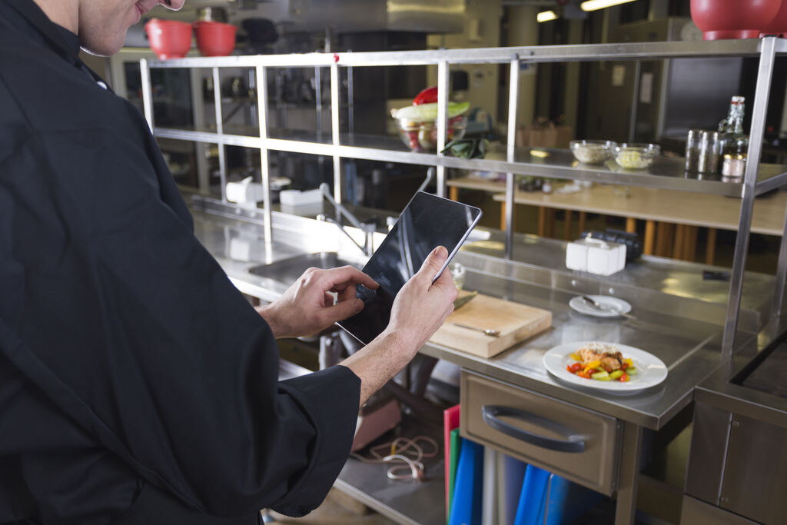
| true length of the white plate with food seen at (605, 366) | 0.31 metres. |
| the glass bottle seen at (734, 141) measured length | 0.22 metres. |
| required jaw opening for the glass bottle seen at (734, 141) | 0.07 metres. |
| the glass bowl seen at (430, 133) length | 0.22 metres. |
